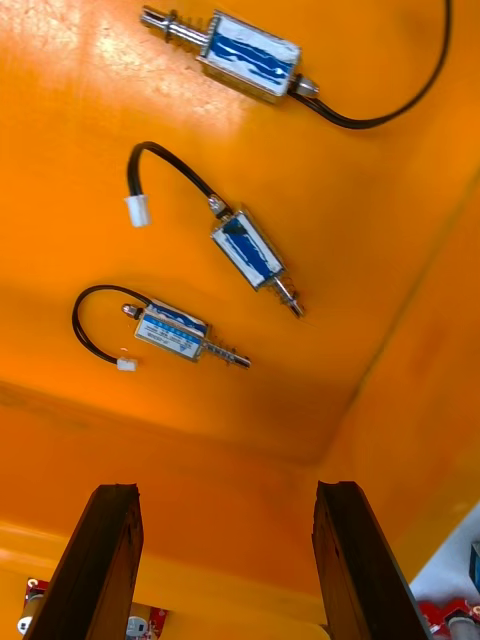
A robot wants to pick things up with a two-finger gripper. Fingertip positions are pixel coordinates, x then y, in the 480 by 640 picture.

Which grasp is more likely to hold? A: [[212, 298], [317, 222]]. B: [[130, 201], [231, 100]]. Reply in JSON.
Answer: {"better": "A", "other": "off_balance"}

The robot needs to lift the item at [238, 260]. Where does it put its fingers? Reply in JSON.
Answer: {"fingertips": [[204, 262], [280, 203]]}

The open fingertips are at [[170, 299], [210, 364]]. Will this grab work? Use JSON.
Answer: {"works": false, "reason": "slips"}

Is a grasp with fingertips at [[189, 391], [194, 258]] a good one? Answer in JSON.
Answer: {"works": true}

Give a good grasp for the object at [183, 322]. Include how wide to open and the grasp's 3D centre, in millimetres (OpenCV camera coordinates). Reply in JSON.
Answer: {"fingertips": [[174, 363], [208, 299]], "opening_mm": 37, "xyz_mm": [-18, 10, 177]}

